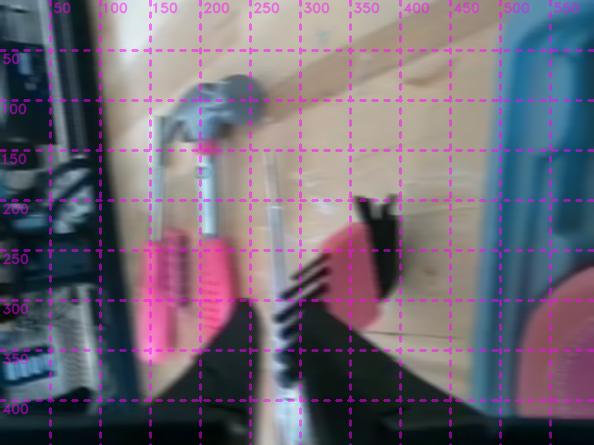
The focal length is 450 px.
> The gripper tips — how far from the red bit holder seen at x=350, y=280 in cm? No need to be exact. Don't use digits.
Two centimetres.
